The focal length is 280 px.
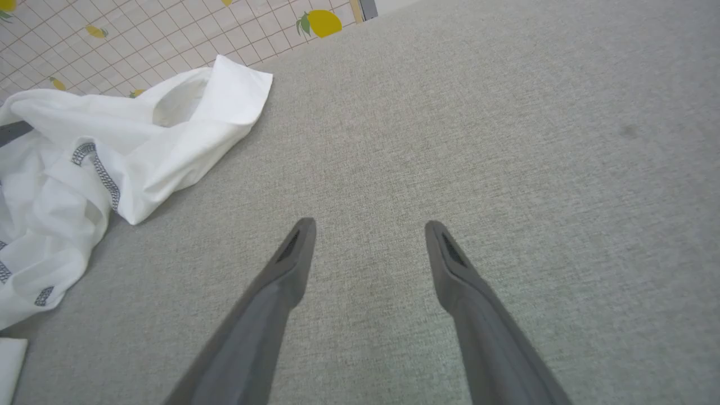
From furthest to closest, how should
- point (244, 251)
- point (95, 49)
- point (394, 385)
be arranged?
point (95, 49) → point (244, 251) → point (394, 385)

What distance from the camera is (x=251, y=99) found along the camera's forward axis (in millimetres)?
252

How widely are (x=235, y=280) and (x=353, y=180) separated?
0.10 m

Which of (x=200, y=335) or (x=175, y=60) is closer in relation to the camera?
(x=200, y=335)

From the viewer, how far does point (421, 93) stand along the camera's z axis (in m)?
0.22

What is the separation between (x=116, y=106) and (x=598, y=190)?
377mm

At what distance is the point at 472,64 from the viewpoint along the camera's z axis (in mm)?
220

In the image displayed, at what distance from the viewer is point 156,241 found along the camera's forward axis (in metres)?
0.22

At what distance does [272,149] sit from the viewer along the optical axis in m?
0.23

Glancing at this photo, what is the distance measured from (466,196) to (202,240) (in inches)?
7.31

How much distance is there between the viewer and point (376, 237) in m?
0.16

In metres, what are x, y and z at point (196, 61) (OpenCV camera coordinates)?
(-0.468, -0.407, 0.781)

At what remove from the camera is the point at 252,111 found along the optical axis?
247 millimetres

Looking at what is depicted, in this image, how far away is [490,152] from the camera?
17.2 centimetres

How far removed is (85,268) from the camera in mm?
223

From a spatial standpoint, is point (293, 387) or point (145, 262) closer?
point (293, 387)

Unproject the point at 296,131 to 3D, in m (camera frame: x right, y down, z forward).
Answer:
(-0.054, -0.061, 0.238)

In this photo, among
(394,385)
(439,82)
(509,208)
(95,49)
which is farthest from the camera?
(95,49)

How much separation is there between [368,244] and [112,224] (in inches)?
9.58

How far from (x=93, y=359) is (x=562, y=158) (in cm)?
32.4

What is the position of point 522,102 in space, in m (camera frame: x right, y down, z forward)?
(0.112, -0.068, 0.187)

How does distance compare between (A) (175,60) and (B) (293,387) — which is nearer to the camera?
(B) (293,387)

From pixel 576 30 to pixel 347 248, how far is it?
24.6 centimetres
